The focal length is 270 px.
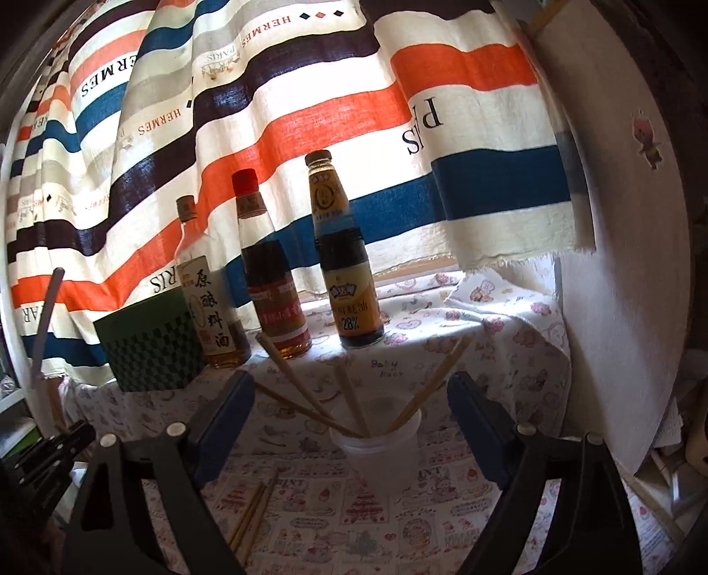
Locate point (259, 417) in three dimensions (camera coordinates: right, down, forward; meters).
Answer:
(-0.130, 0.167, 0.342)

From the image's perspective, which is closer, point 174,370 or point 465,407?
point 465,407

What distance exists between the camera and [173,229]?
15.24 inches

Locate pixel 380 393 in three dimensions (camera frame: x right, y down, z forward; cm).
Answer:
(3.4, 11.5, 31.4)

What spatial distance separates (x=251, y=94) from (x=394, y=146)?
0.225 m

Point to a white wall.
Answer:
[620, 288]

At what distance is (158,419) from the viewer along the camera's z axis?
354 mm

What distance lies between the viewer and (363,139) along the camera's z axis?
0.308m

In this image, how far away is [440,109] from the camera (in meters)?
0.209

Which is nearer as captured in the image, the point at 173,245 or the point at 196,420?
the point at 196,420

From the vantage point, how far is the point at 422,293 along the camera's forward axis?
0.420 metres

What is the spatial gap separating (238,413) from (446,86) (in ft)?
1.022

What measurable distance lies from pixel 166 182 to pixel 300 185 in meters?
0.253

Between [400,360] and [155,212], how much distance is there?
0.444 metres

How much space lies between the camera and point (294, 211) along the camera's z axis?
33.5 cm

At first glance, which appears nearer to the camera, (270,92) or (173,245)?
(270,92)

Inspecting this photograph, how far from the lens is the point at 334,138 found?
11.95 inches
